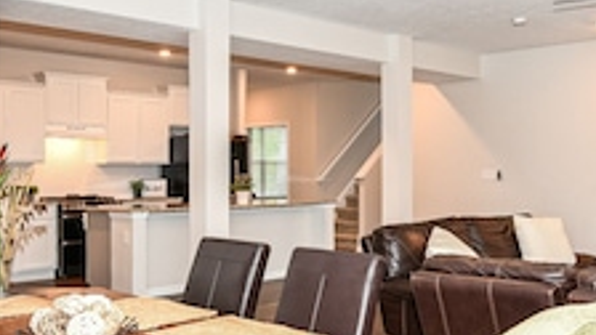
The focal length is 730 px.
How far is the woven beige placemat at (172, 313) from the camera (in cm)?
255.7
